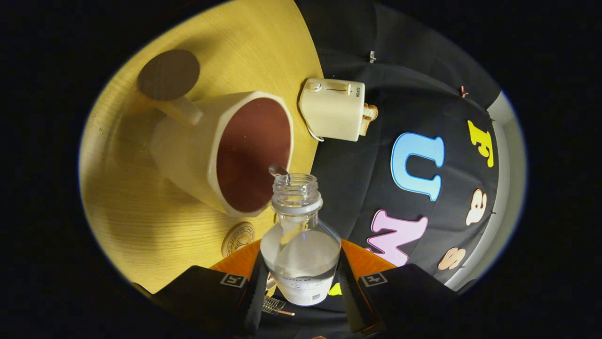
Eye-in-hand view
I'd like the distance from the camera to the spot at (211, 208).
18.2 cm
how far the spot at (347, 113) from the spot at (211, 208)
35.6 cm
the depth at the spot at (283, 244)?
9.5 cm
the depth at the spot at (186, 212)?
13.9 cm
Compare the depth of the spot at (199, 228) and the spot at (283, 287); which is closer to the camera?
the spot at (283, 287)
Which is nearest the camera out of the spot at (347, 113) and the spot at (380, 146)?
the spot at (347, 113)
